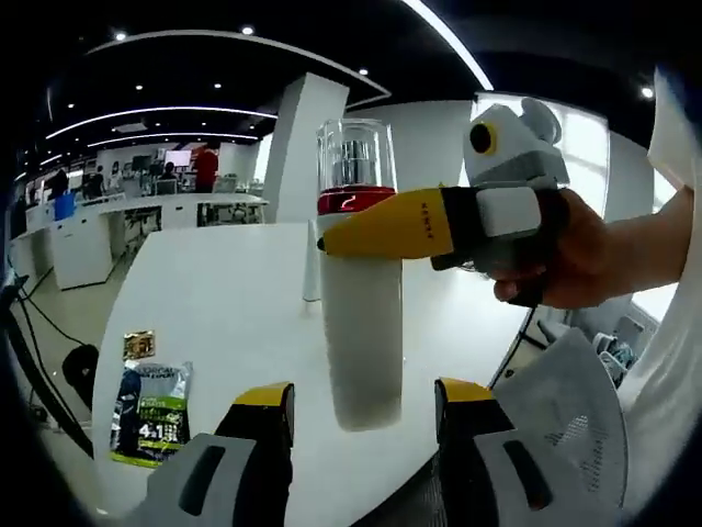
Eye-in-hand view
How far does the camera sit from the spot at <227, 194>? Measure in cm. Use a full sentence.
The camera is separated from the spot at <227, 194> by 270.7 cm.
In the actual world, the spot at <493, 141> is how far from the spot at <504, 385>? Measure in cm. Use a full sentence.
The vector from the spot at <493, 141> to the spot at <504, 385> has a length of 33.4 cm.
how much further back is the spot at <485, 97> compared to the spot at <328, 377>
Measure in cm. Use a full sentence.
The range offset of the spot at <485, 97> beyond the spot at <328, 377> is 162.4 cm.
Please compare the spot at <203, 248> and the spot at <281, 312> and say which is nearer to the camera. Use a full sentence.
Looking at the spot at <203, 248> and the spot at <281, 312>, what sits nearer the lens is the spot at <281, 312>.
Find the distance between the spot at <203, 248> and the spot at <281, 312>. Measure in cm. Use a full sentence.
The distance from the spot at <203, 248> to the spot at <281, 312> is 47.4 cm.
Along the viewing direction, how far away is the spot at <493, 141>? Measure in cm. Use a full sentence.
The depth of the spot at <493, 141> is 11.9 cm.
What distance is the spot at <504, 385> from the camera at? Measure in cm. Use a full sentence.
In camera coordinates, the spot at <504, 385> has a depth of 28.3 cm.
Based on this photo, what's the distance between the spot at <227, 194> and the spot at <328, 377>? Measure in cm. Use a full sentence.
Measured in 3D, the distance from the spot at <227, 194> to the spot at <328, 377> is 329.9 cm.
